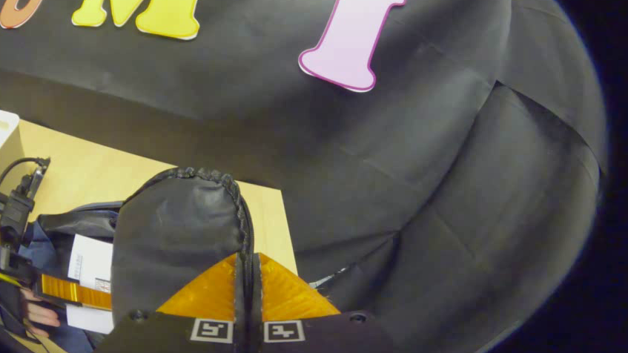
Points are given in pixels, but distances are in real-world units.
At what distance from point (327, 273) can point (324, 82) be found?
807 millimetres

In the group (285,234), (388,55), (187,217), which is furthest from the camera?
(285,234)

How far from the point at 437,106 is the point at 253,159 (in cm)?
51.3

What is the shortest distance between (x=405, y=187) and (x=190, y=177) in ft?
2.129

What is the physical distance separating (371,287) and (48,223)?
3.129 ft

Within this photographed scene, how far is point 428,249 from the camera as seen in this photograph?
67.1 centimetres

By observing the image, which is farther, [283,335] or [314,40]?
[314,40]

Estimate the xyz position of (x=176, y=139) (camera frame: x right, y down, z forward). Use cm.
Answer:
(-32.5, -10.5, 51.6)

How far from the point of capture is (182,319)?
62mm

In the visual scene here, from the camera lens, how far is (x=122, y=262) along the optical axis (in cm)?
11.9

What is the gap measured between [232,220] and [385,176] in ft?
1.878

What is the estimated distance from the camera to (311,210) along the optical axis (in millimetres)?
726

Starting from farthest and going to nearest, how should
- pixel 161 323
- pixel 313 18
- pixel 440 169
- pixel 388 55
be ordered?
pixel 440 169
pixel 388 55
pixel 313 18
pixel 161 323

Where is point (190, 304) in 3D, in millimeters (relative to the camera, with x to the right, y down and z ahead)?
(-46, 61, 78)

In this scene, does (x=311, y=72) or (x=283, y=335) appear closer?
(x=283, y=335)

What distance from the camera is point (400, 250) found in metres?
0.761

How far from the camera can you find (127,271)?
4.59 inches

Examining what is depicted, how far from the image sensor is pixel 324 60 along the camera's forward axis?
44.1 centimetres

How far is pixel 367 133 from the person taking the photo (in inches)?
22.85

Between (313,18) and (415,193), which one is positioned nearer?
(313,18)

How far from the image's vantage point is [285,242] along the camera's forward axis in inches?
22.41

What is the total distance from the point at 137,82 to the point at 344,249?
84.9cm

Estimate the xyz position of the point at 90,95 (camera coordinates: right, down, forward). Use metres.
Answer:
(-0.517, -0.231, 0.372)
